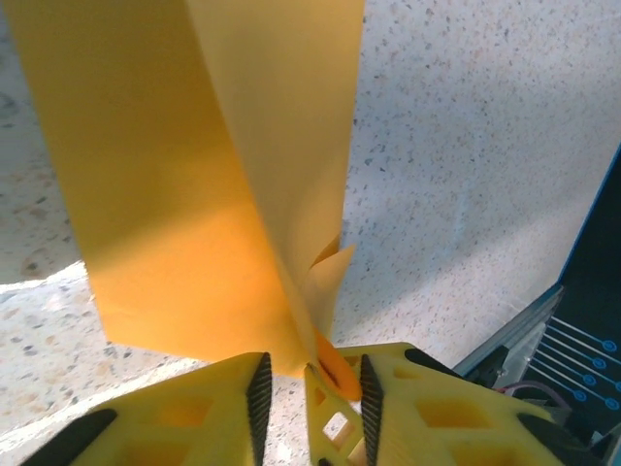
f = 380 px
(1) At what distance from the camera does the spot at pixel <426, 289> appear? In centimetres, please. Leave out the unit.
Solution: 25.9
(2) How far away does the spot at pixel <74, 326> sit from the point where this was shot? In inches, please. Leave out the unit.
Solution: 4.2
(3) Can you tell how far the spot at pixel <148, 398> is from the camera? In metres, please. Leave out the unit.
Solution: 0.067
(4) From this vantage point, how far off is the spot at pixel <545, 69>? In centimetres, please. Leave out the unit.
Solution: 24.4
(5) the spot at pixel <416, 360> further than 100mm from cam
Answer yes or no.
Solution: yes
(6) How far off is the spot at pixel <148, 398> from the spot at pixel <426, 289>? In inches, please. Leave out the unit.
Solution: 8.7
